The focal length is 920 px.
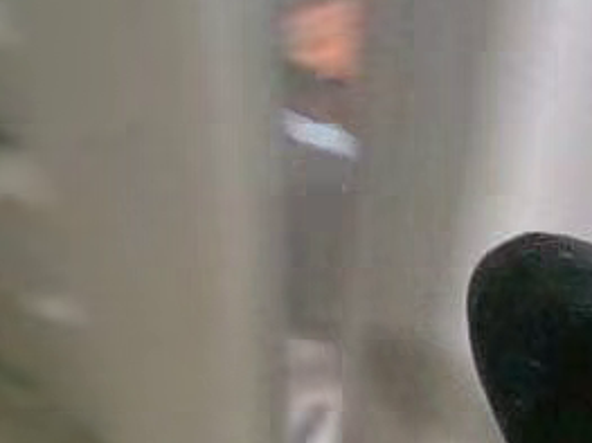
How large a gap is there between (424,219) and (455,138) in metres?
0.025

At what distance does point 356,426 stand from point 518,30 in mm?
143

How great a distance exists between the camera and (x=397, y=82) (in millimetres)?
190

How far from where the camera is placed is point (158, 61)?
0.224 metres

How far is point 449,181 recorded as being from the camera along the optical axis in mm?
200

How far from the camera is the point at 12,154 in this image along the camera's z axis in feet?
0.959

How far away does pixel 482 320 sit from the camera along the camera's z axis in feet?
0.340

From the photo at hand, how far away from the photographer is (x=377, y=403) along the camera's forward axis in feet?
0.878

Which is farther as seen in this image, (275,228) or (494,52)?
(275,228)

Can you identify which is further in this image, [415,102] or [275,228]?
[275,228]

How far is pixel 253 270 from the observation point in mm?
260

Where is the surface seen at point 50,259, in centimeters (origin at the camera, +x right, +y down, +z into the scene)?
(-8.9, 1.4, 32.3)

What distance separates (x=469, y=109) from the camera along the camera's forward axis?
0.615 feet

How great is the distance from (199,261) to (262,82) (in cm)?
7.7

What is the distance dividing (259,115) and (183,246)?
65 mm

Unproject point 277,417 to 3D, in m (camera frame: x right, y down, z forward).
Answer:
(-0.006, 0.065, 0.303)

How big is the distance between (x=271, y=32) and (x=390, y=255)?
61 millimetres

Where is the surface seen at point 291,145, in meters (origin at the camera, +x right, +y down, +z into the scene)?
(-0.002, -0.018, 0.218)

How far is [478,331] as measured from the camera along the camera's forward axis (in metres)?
0.105
